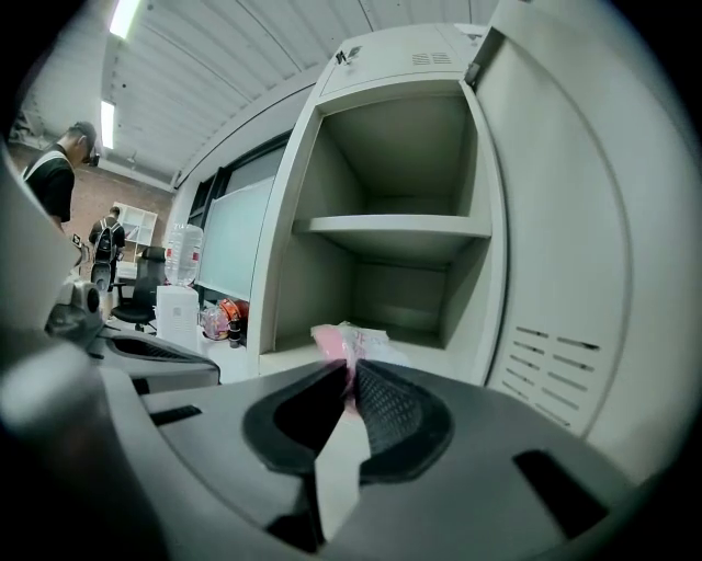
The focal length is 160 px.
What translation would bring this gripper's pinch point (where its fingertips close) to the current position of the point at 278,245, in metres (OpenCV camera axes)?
(-0.091, -0.096, 0.102)

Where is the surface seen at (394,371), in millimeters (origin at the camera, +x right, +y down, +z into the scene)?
(24, 53, 85)

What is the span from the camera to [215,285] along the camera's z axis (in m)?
1.633

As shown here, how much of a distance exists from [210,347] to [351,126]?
167.8 centimetres

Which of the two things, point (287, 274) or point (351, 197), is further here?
point (351, 197)

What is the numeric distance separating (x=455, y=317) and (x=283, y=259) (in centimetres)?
32.1

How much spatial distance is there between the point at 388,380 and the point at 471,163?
1.127 ft

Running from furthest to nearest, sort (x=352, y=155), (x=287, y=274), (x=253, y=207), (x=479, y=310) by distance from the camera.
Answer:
(x=253, y=207) > (x=352, y=155) > (x=287, y=274) > (x=479, y=310)

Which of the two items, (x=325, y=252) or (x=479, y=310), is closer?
(x=479, y=310)

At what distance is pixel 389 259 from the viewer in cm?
52.2

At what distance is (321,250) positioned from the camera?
0.347m

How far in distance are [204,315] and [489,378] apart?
71.83 inches

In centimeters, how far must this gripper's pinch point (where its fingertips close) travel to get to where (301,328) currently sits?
23.1

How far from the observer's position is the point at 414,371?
8.2 cm

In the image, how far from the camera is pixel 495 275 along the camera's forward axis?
0.107m

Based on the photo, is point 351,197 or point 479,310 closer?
point 479,310

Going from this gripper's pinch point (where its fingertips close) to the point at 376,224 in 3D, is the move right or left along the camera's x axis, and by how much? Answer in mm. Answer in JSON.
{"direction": "right", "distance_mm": 40}

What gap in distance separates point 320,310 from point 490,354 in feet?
1.069

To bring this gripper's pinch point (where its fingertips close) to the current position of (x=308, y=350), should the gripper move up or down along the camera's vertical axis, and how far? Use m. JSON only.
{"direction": "down", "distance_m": 0.062}

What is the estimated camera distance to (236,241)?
1500 millimetres

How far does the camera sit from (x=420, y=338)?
40.4 centimetres

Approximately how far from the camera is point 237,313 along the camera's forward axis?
1.304 m

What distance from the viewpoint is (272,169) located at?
146.0 centimetres

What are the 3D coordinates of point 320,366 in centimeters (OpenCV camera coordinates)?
(-1.9, 5.4, 9.3)

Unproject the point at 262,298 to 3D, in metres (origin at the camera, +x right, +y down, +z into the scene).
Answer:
(-0.115, 0.026, 0.198)

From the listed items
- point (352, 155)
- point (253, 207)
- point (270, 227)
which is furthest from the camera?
point (253, 207)

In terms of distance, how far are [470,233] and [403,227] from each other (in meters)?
0.080
